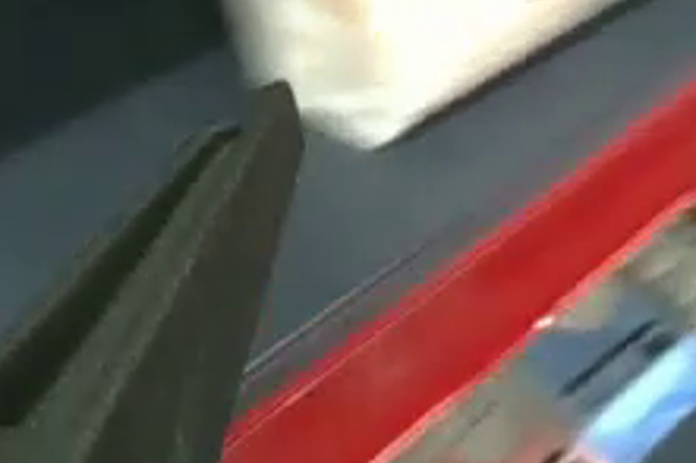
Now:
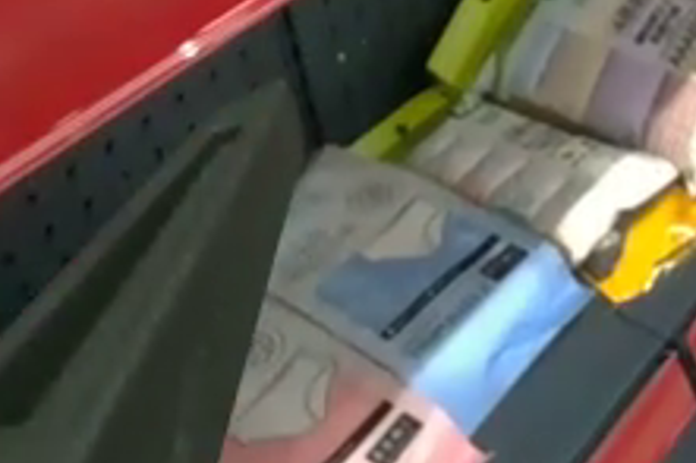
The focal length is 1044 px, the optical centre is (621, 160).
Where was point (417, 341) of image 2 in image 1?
[589, 400]
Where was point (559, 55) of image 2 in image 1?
out of view
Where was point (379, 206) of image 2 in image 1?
hidden
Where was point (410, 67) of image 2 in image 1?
hidden
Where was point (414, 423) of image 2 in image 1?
out of view
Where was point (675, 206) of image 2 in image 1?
out of view
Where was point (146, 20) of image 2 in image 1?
[539, 292]
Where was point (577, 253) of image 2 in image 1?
out of view
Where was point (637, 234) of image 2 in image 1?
out of view
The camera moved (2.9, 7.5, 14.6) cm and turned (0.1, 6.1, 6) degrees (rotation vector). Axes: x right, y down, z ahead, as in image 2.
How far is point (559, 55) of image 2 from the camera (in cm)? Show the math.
In image 1: out of view, so can't triangulate
Depth by eye: about 73.8 cm
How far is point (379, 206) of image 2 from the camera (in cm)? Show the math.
In image 1: hidden, so can't triangulate
Depth by eye: about 64.4 cm
